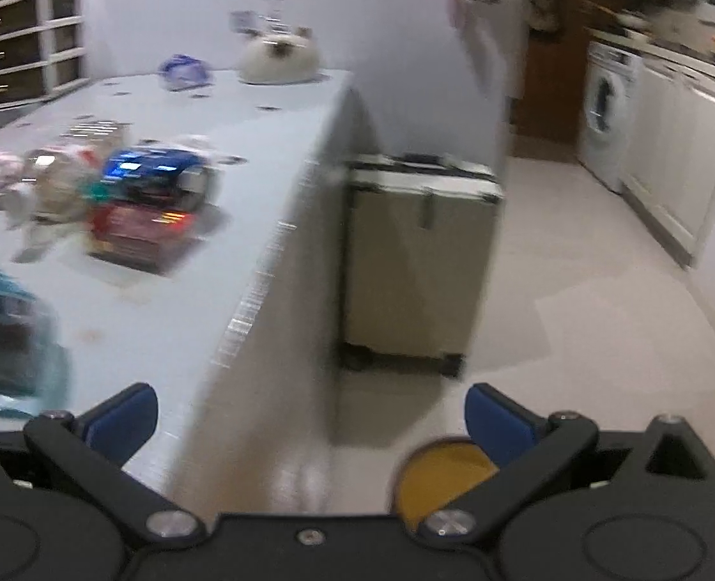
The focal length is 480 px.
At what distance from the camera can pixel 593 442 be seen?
0.270 ft

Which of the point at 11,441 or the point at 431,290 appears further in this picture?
the point at 431,290

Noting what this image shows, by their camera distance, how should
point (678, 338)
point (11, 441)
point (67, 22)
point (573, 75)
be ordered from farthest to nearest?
1. point (573, 75)
2. point (678, 338)
3. point (67, 22)
4. point (11, 441)

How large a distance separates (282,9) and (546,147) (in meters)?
2.619

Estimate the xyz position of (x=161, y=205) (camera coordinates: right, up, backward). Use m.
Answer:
(-0.163, 0.071, -0.371)

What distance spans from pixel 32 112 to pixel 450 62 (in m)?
1.036

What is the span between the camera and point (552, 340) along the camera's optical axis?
4.754ft

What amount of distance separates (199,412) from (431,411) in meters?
1.044

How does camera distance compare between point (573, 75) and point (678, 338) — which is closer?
point (678, 338)

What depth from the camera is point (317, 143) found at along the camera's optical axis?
1.953 feet

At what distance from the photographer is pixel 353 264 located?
44.77 inches

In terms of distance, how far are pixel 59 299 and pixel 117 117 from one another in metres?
0.587

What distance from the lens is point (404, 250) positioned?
110.0cm

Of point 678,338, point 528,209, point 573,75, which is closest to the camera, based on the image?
point 678,338

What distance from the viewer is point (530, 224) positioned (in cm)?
210.6

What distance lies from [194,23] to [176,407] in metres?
1.133

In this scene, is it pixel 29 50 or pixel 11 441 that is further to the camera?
pixel 29 50

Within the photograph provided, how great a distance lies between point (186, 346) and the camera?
0.272m

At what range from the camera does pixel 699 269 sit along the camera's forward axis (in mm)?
1643

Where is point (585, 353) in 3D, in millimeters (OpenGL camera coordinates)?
(734, -204, -1395)

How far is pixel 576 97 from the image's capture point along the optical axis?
291.6 cm

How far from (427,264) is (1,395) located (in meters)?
0.983

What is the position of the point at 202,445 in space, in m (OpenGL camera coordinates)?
(-0.081, -0.083, -0.234)
